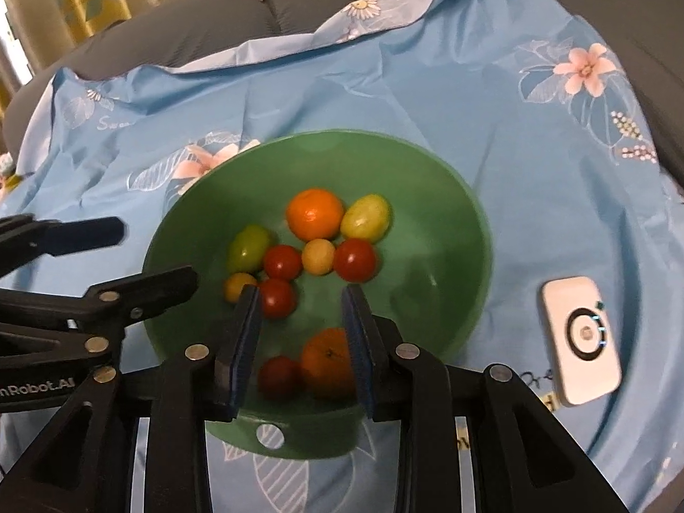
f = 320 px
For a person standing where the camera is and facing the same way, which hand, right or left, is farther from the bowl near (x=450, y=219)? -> Left.
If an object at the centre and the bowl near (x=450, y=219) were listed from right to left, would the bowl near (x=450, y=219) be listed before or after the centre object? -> Before.
